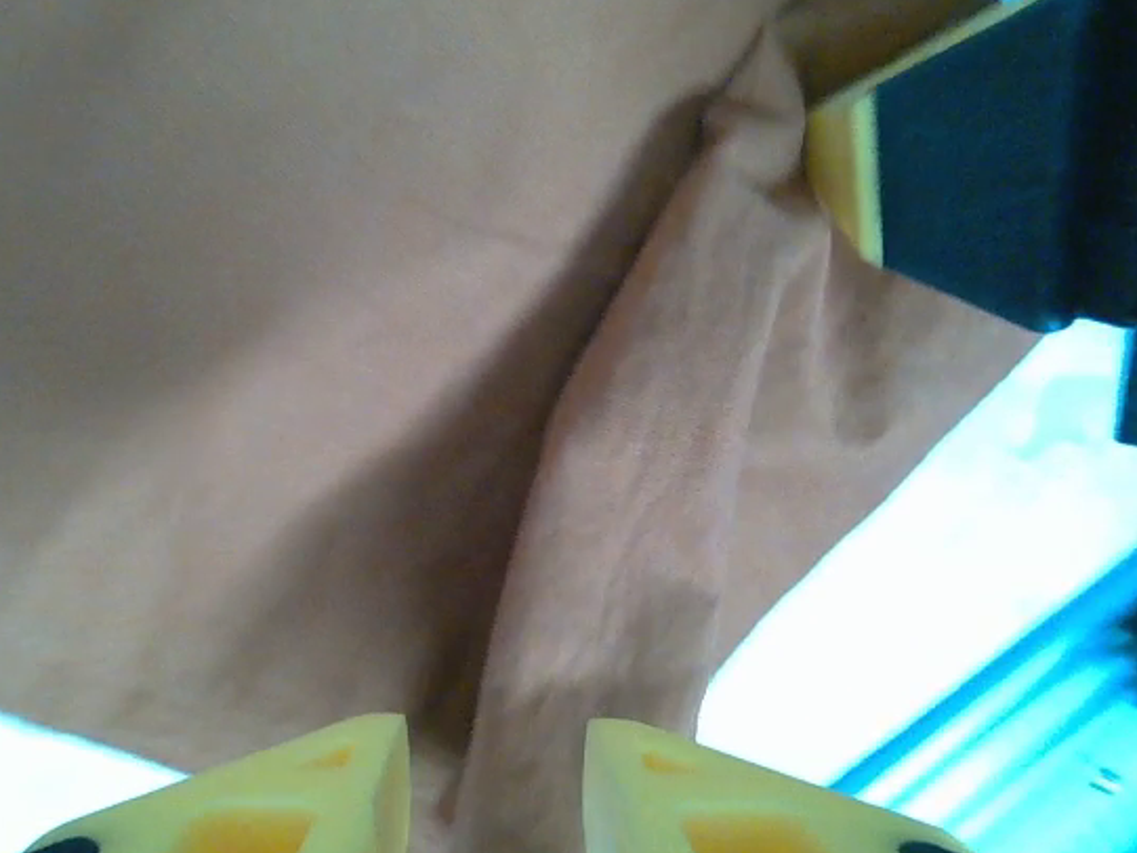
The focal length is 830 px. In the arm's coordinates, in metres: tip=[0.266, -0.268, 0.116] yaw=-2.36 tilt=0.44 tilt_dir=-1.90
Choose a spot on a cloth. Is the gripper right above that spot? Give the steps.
Cloth: at (280, 404)
Spot straight below the gripper: (324, 501)
Offset right in the picture ≈ -0.008 m
Offset up in the picture ≈ 0.023 m
Picture right, in the arm's axes = (cos(yaw), sin(yaw)) = (cos(-2.36), sin(-2.36)) = (-0.710, -0.704)
Picture up, in the arm's axes = (-sin(yaw), cos(yaw)) = (0.704, -0.710)
Move = offset right × picture right + offset up × picture up = -0.008 × (-0.710, -0.704) + 0.023 × (0.704, -0.710) = (0.022, -0.011) m
Goal = tip + move = (0.266, -0.268) + (0.022, -0.011) = (0.288, -0.279) m
Distance to move = √(0.022² + (-0.011)²) = 0.025 m
Lined up (within 0.02 m)? 0.025 ≥ 0.02, so no
